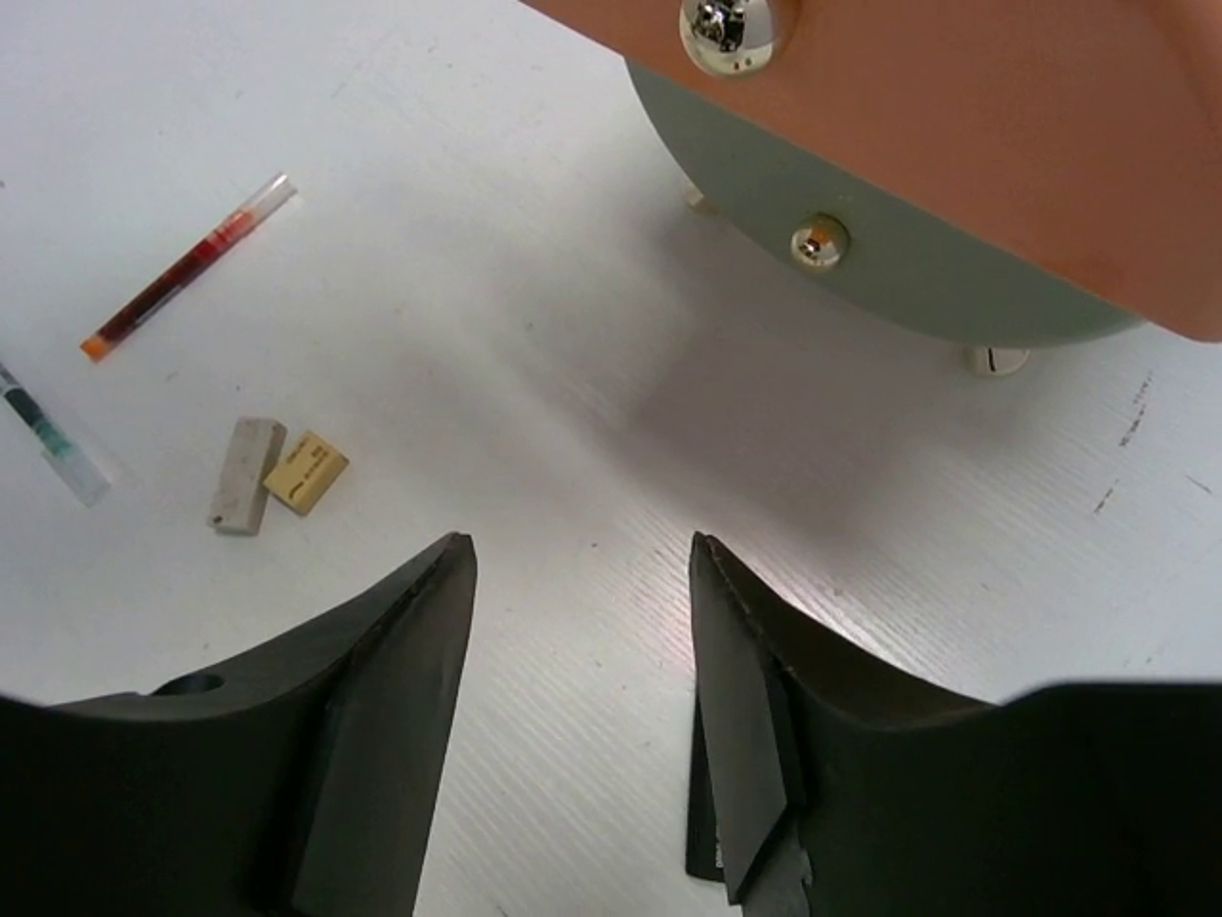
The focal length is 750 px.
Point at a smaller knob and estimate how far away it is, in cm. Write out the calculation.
Pixel: (821, 243)
Endpoints: (798, 266), (840, 224)
Size in the image = √((840 − 798)² + (266 − 224)²) = 59 px
True size ≈ 2.1 cm
Distance from the camera = focal length × true size / size in the image = 750 × 2.1 / 59 = 26.7 cm
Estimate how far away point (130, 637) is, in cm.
33.4
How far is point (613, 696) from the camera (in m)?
0.299
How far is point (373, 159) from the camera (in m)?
0.416
